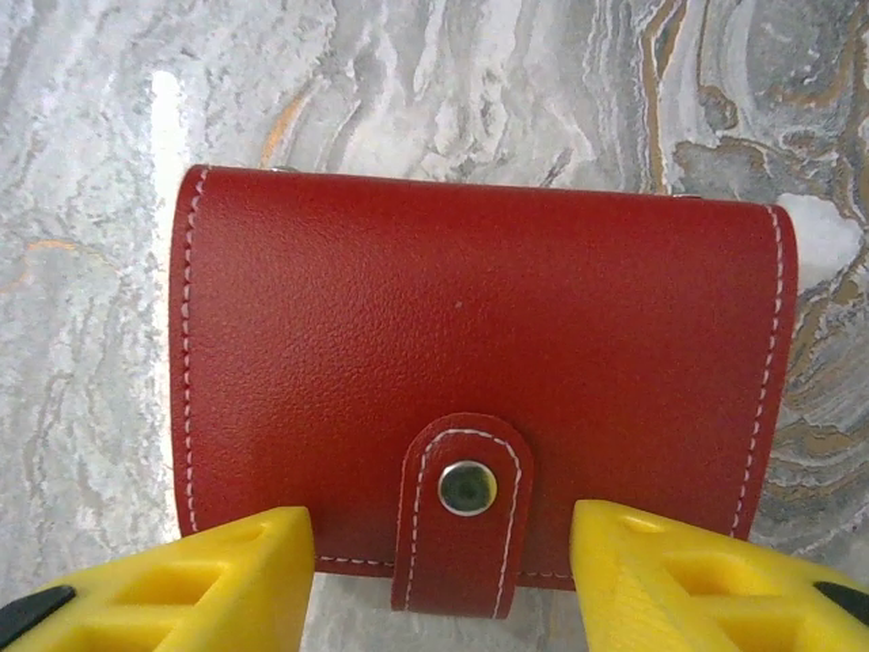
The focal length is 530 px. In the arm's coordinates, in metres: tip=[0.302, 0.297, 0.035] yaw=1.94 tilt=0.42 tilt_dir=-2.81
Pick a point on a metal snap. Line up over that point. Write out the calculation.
Metal snap: at (467, 489)
Where the gripper would land: (442, 527)
Error right in the picture ≈ 0.004 m
Error up in the picture ≈ 0.009 m
Picture right, in the arm's axes = (cos(yaw), sin(yaw)) = (cos(1.94), sin(1.94)) = (-0.361, 0.933)
Picture up, in the arm's axes = (-sin(yaw), cos(yaw)) = (-0.933, -0.361)
Move = error right × picture right + error up × picture up = 0.004 × (-0.361, 0.933) + 0.009 × (-0.933, -0.361) = (-0.010, 0.000) m
Target = tip + move = (0.302, 0.297) + (-0.010, 0.000) = (0.292, 0.297) m
Distance to move = √((-0.010)² + 0.000²) = 0.010 m
Lined up already (within 0.02 m)? 0.010 < 0.02, so yes
